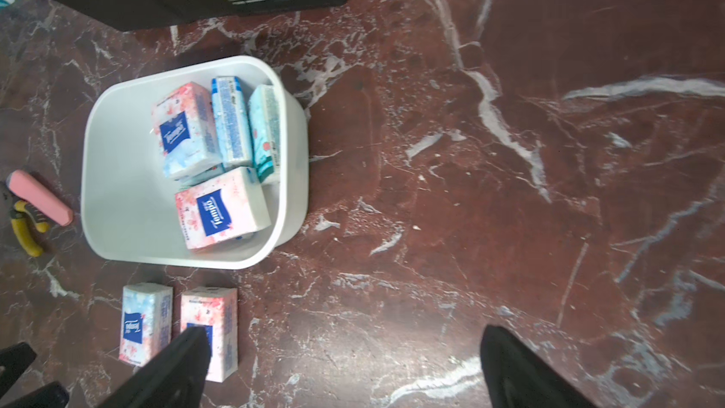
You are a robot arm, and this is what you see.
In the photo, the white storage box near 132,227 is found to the left of the gripper.
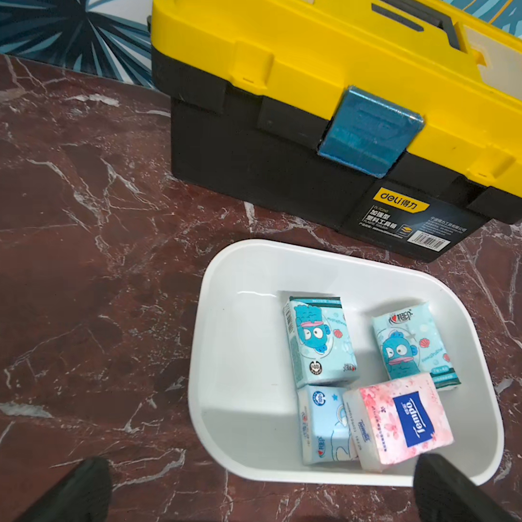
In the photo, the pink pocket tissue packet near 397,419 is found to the right of the gripper.
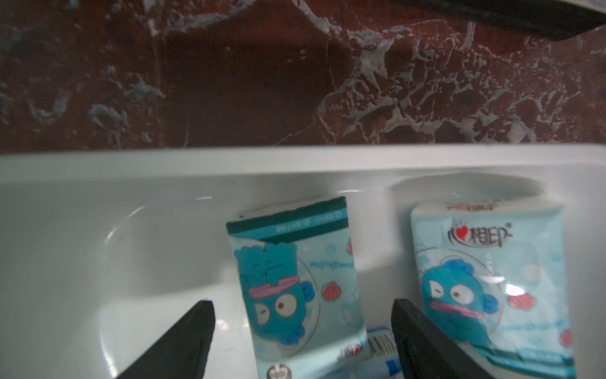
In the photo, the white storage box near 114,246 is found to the left of the gripper.
